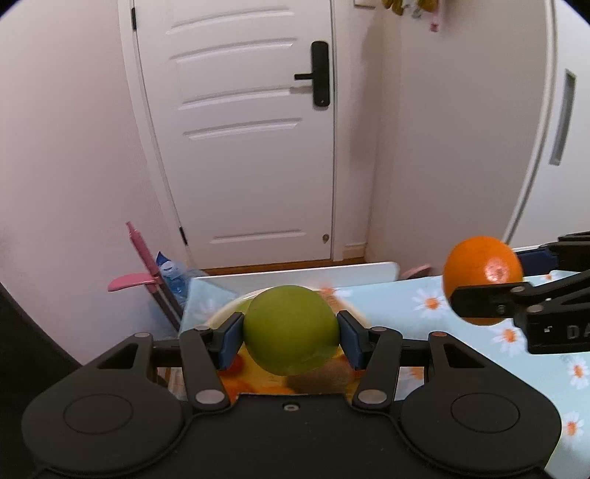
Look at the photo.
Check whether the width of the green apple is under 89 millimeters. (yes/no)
yes
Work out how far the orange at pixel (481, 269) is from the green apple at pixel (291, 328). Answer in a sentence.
Measured in 3D, the distance from the orange to the green apple is 114 millimeters.
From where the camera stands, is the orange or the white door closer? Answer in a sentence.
Comparing the orange with the white door, the nearer to the camera is the orange.
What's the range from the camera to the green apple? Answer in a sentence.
The range from the camera to the green apple is 121 millimeters.
